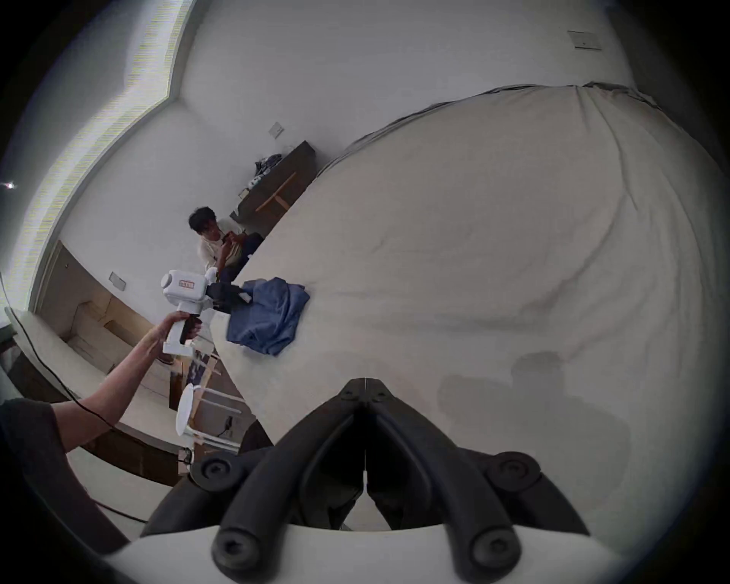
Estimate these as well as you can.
what depth is pixel (268, 375) at
(Unit: cm) A rough figure will do. Just the number.
37
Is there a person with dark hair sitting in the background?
Yes, a dark-haired person is sitting in the background.
Tell me which of the spot @ (280, 181) and the sheet @ (493, 238) is more distant from the lens.
spot @ (280, 181)
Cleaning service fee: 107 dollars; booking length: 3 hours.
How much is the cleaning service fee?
The cleaning service fee is 107 dollars.
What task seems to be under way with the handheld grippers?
Handling or folding a cloth
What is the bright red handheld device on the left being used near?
The handheld device on the left is mainly white, not bright red, and it is near a crumpled blue cloth.
